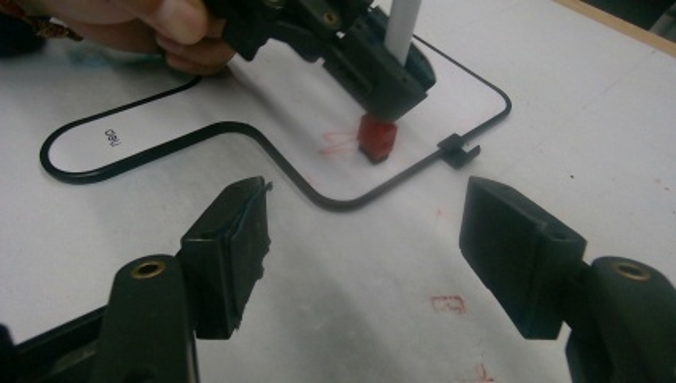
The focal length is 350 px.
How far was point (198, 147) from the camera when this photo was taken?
0.590ft

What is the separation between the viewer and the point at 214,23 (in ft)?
0.504

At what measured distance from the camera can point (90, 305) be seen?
0.417ft

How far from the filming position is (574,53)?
29.4cm

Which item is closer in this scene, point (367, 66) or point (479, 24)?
point (367, 66)

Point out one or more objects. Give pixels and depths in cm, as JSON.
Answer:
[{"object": "red scribble", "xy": [338, 144], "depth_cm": 18.8}]

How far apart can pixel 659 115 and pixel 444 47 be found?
162mm

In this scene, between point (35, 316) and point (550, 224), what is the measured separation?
165mm

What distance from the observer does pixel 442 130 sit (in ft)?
0.674

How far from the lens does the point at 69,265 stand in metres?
0.136

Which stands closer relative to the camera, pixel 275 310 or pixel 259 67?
pixel 275 310

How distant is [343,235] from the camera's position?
6.22 inches

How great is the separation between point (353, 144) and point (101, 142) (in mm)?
127

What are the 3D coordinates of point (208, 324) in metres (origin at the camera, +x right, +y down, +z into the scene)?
(-0.027, 0.028, 0.073)

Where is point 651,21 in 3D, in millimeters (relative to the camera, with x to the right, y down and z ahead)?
(1132, -612, 1247)

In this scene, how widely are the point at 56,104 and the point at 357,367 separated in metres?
0.206

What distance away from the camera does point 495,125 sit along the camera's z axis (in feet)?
0.724

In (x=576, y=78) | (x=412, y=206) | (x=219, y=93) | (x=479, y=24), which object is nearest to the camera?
(x=412, y=206)
